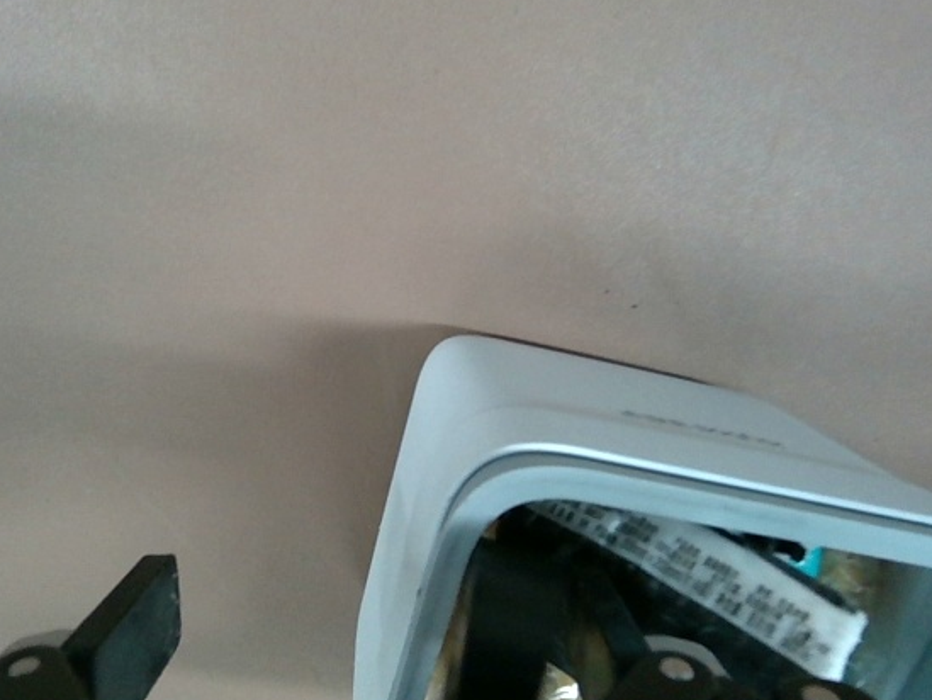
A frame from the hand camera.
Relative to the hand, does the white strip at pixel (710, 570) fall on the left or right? right
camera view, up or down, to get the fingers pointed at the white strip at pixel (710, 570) up
